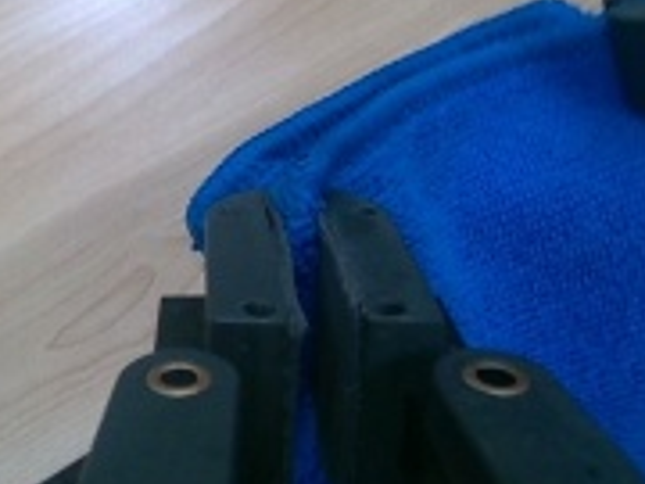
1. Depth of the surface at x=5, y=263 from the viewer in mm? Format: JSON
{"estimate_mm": 209}
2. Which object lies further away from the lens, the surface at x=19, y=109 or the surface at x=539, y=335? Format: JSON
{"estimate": "surface at x=19, y=109"}
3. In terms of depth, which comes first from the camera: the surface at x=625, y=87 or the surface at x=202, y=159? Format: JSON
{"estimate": "surface at x=625, y=87"}
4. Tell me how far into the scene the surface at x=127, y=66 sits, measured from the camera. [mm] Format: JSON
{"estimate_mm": 262}
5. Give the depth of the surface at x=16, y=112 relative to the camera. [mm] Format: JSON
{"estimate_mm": 240}
